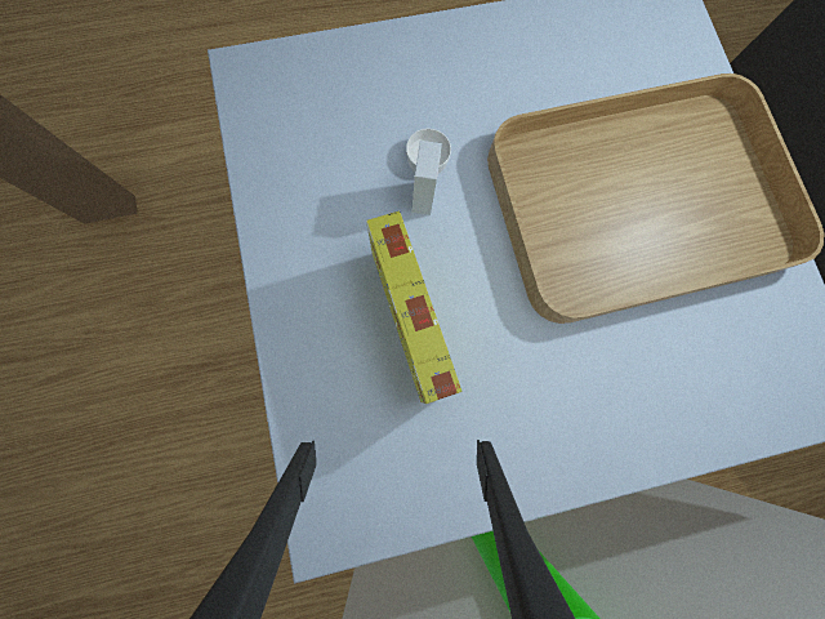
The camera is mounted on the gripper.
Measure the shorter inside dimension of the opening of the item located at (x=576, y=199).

26.6 centimetres

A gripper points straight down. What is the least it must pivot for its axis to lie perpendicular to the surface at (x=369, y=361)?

0°

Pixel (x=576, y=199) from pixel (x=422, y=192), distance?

22.0 centimetres

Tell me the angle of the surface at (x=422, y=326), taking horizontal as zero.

0°

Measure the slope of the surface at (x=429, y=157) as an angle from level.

0°

